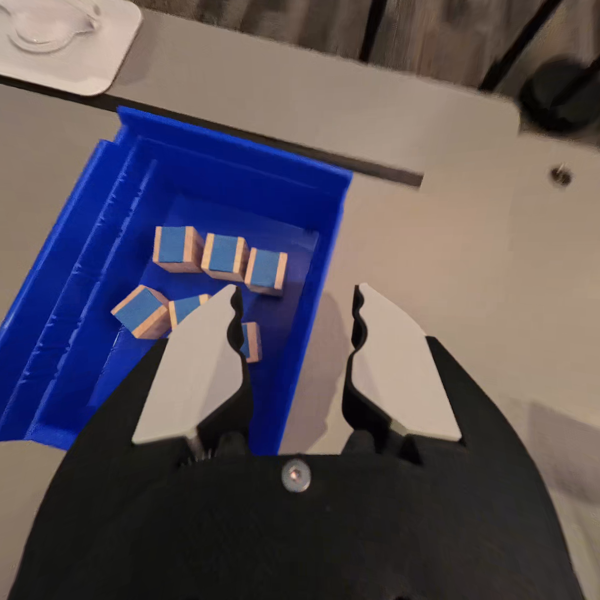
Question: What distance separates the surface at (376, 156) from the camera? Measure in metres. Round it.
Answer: The surface at (376, 156) lies at roughly 0.34 m from the camera.

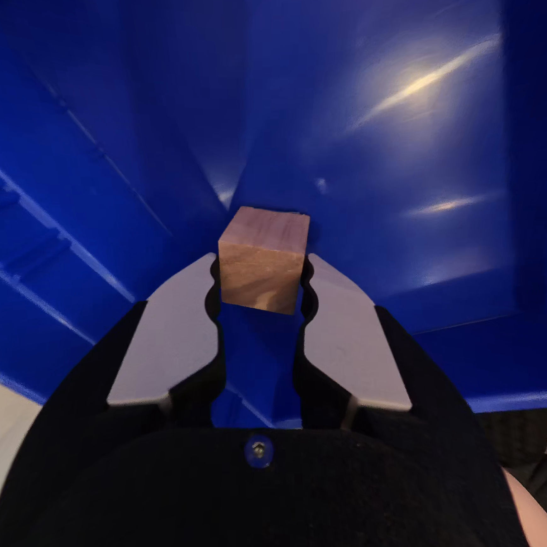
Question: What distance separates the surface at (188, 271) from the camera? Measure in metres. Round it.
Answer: The surface at (188, 271) lies at roughly 0.11 m from the camera.

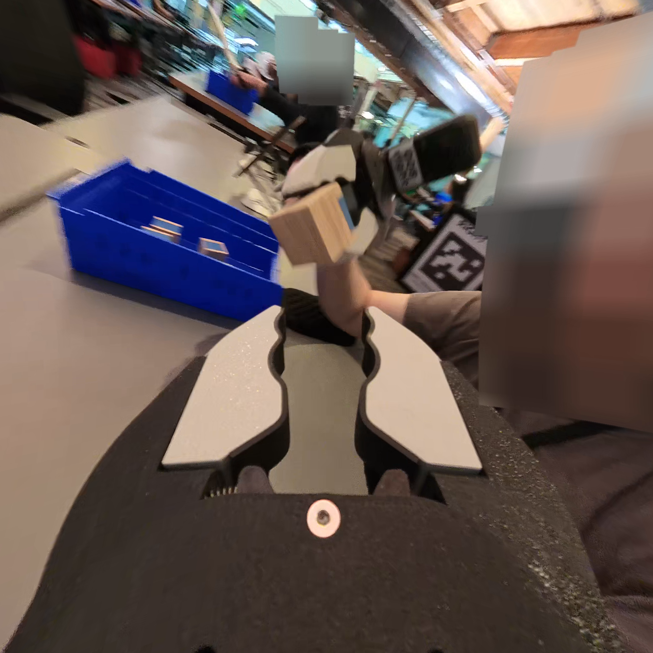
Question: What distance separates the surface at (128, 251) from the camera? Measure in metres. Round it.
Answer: The surface at (128, 251) lies at roughly 0.35 m from the camera.

